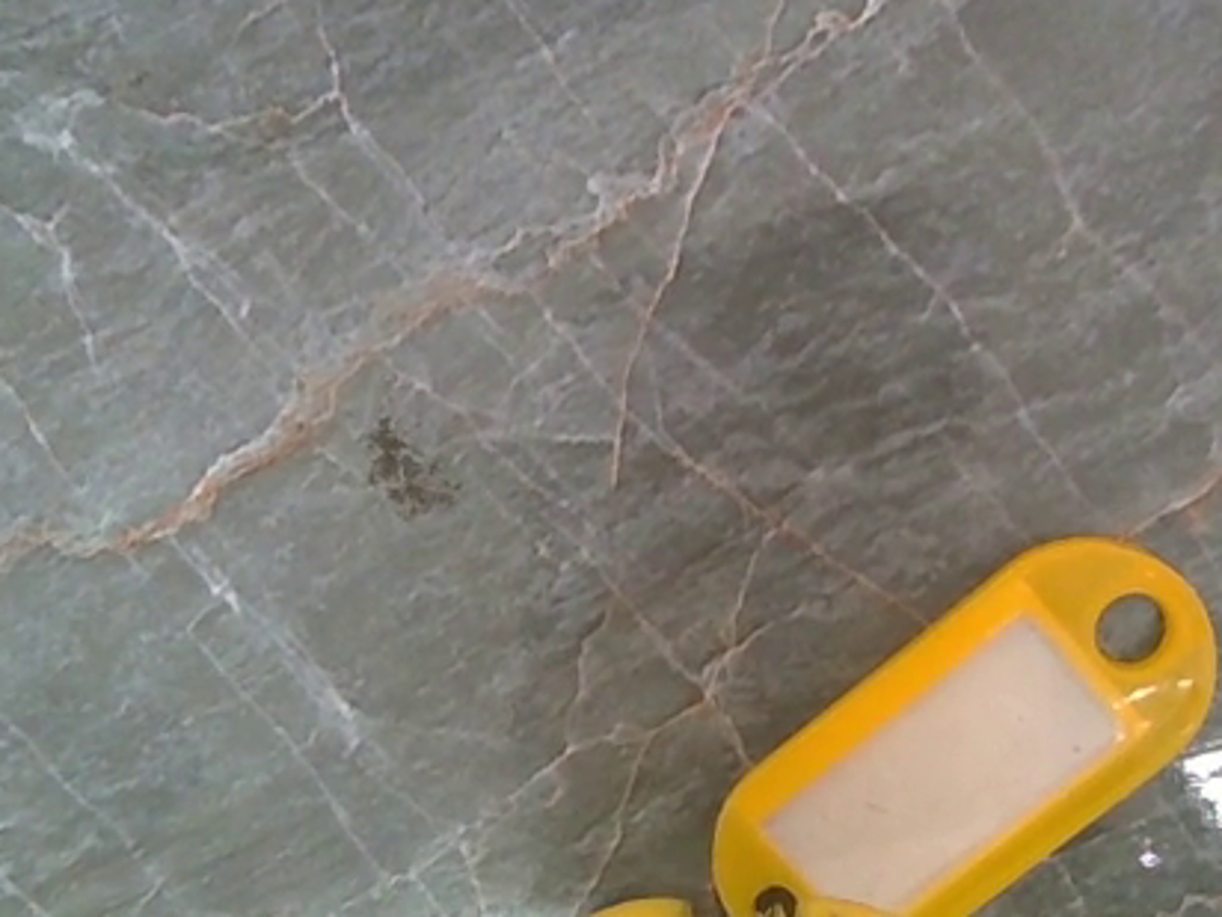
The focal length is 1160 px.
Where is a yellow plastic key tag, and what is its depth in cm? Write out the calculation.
Pixel: (1018, 716)
Edge pixels: (889, 663), (1043, 855)
Size in the image = sqrt((1043 - 889)^2 + (855 - 663)^2) = 246 px
True size ≈ 2.2 cm
Depth = focal length * true size / size in the image = 1160 * 2.2 / 246 = 10.4 cm
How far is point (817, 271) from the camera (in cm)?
9.6
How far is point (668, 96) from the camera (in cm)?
9.4
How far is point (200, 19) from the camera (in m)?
0.095
